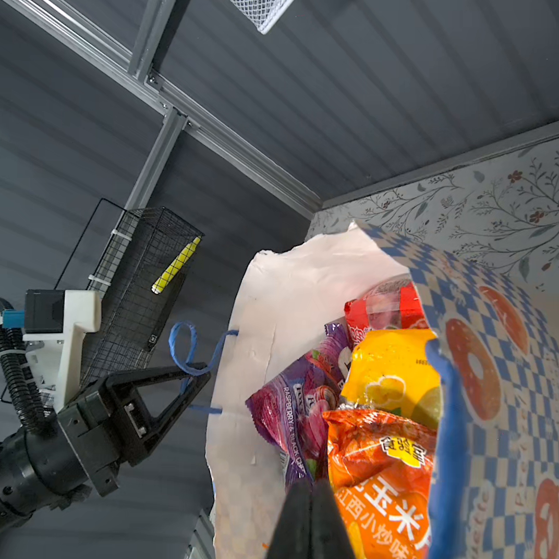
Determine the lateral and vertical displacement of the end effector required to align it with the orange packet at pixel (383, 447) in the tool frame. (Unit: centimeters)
5.2 cm right / 10.7 cm down
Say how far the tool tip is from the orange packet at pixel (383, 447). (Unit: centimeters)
16.3 cm
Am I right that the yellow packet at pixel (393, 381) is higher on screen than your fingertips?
yes
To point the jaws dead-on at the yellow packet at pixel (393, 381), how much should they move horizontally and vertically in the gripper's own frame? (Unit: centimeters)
6.7 cm right / 9.1 cm down
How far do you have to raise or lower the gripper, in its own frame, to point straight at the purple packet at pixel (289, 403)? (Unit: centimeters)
12.7 cm down
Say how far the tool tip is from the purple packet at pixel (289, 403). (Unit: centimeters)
21.7 cm
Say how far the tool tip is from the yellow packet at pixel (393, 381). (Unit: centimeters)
19.2 cm
